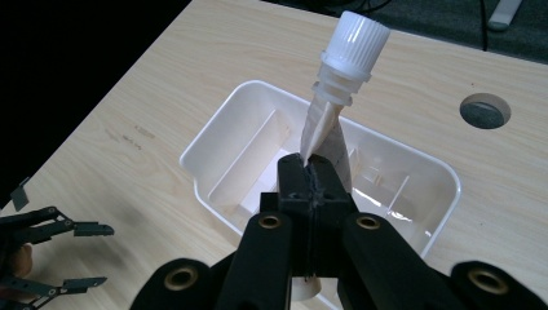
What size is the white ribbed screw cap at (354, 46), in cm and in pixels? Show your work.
Actual size ≈ 1.6 cm
Edge pixels: (332, 35), (378, 58)
Size in pixels = √((378 − 332)² + (58 − 35)²) = 51 px
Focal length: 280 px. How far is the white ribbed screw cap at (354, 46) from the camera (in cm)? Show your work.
Distance from the camera = focal length × actual size / size in pixels = 280 × 1.6 / 51 = 8.8 cm
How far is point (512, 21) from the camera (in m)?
1.052
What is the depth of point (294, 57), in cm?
43.1
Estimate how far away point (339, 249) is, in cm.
7.7
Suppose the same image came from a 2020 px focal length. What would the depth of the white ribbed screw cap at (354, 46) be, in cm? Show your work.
Distance from the camera = focal length × actual size / size in pixels = 2020 × 1.6 / 51 = 63.4 cm
